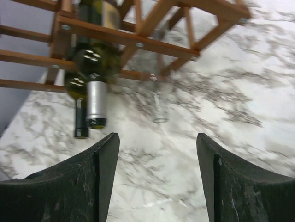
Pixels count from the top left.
1. Give the horizontal offset in the image from the fingertips to the wine bottle at (93, 64).
(A) 0.106 metres to the right
(B) 0.106 metres to the left
B
2. Approach-axis distance from fingertips to the wine bottle at (93, 64), please.
(A) 0.085 metres
(B) 0.354 metres
(C) 0.042 metres
(D) 0.174 metres
D
